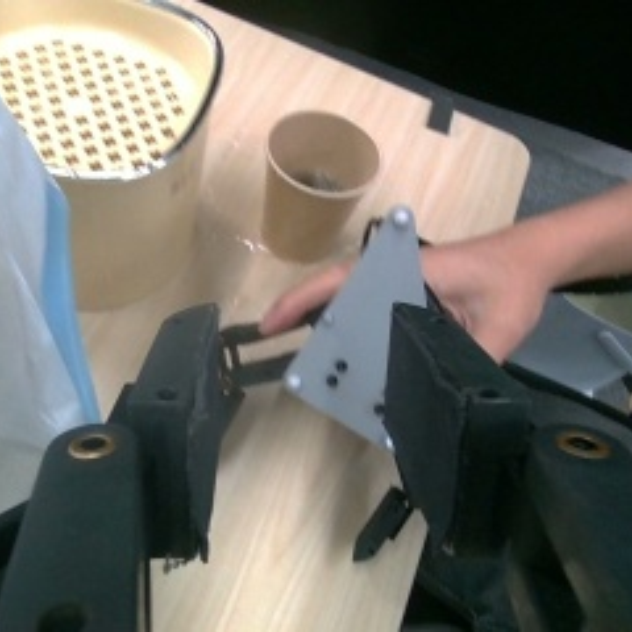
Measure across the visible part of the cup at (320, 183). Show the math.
True size: about 9.5 cm
Opposite edges: (315, 260), (325, 113)
Apparent size = sqrt((325 - 315)^2 + (260 - 113)^2) = 147 px
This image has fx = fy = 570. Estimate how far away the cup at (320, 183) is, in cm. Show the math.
Depth = focal length * true size / apparent size = 570 * 9.5 / 147 = 36.8 cm
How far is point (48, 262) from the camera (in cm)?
18.0
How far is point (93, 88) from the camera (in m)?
0.317
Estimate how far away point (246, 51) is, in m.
0.515
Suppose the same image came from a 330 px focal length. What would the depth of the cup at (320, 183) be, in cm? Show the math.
Depth = focal length * true size / apparent size = 330 * 9.5 / 147 = 21.3 cm
